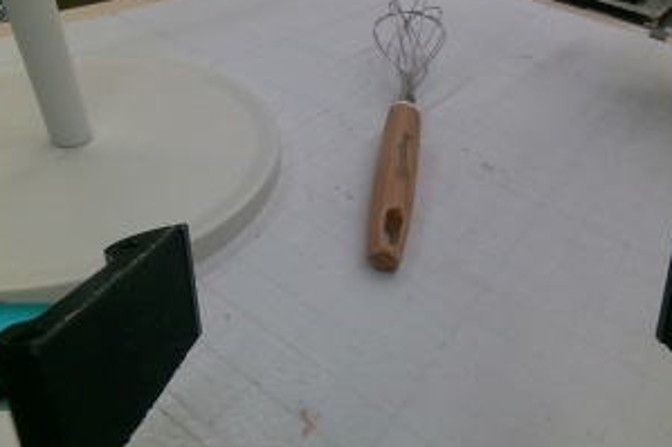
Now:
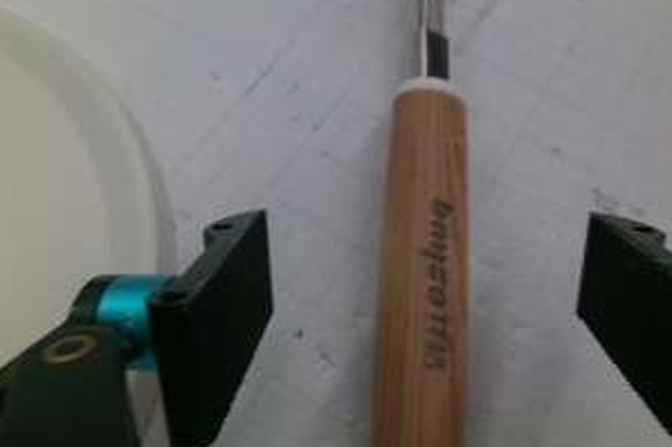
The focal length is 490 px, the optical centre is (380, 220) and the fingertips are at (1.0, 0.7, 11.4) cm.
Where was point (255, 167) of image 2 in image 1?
[321, 137]
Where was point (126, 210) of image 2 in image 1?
[266, 135]
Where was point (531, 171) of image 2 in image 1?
[452, 154]
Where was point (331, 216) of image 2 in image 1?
[356, 156]
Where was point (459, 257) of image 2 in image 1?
[413, 153]
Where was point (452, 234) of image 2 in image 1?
[411, 145]
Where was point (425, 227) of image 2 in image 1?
[399, 142]
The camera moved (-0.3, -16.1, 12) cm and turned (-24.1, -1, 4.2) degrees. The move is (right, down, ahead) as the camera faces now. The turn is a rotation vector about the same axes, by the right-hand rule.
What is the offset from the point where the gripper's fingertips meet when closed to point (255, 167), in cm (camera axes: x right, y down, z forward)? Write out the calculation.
Match in image 1: (321, 137)
Lens distortion: small
Without the rotation = (321, 137) rotated by (24.1, 1, -4.2) degrees = (304, -101)
Parallax in y = -101 - 167 = -268 px
Pixels from centre = -101 - 220 = -321 px
Depth = (focal length * move down - pixels from centre * move ahead) / parallax = (490 * (-16.1) - (-321) * 12) / (-268) = (-7889 - (-3852)) / (-268) = -4037 / (-268) = 15.1 cm
Right of the camera = (x - centre x) * depth / focal length = (255 - 380) * 15.1 / 490 = -3.9 cm
Down from the camera = (y - centre y) * depth / focal length = (167 - 220) * 15.1 / 490 = -1.6 cm
Offset = (right, down, depth) - fingertips = (-3.9, -1.6, 15.1) - (1.0, 0.7, 11.4) = (-4.9, -2.3, 3.7) cm
Between the fingers? no
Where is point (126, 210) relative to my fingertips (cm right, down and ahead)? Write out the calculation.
Match in image 1: (266, 135)
Lens distortion: small
Without the rotation = (266, 135) rotated by (24.1, 1, -4.2) degrees = (240, -98)
Parallax in y = -98 - 210 = -308 px
Pixels from centre = -98 - 220 = -318 px
Depth = (focal length * move down - pixels from centre * move ahead) / parallax = (490 * (-16.1) - (-318) * 12) / (-308) = (-7889 - (-3816)) / (-308) = -4073 / (-308) = 13.2 cm
Right of the camera = (x - centre x) * depth / focal length = (126 - 380) * 13.2 / 490 = -6.8 cm
Down from the camera = (y - centre y) * depth / focal length = (210 - 220) * 13.2 / 490 = -0.3 cm
Offset = (right, down, depth) - fingertips = (-6.8, -0.3, 13.2) - (1.0, 0.7, 11.4) = (-7.8, -1.0, 1.8) cm
Between the fingers? no
